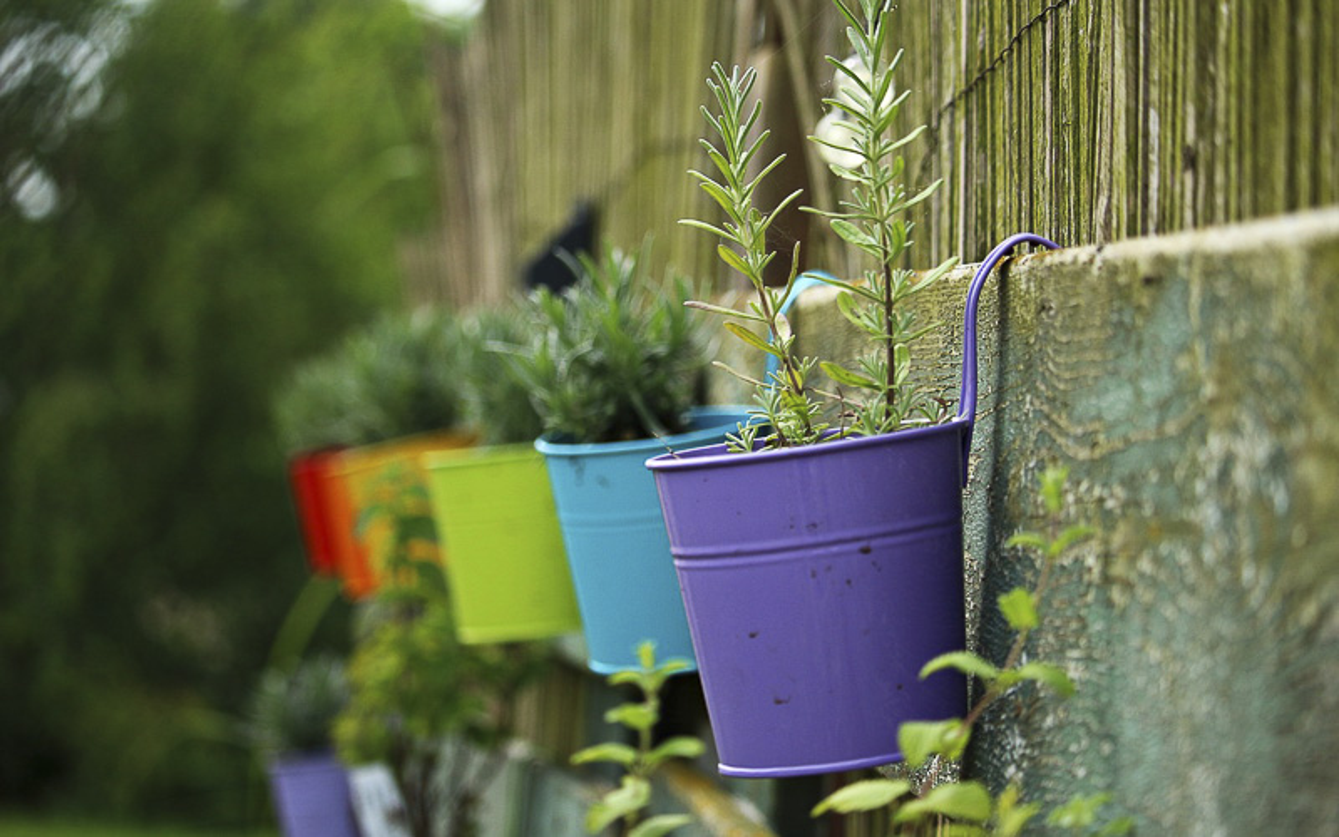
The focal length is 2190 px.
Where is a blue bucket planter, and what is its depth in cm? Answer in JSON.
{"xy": [626, 541], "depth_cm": 120.3}
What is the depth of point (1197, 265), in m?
0.85
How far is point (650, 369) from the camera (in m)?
1.28
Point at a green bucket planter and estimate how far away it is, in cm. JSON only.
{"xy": [501, 544], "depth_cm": 146.8}
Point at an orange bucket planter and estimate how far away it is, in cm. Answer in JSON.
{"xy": [384, 501], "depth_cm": 177.4}
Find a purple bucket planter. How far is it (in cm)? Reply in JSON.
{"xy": [827, 588], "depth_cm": 96.9}
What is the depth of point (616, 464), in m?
1.20
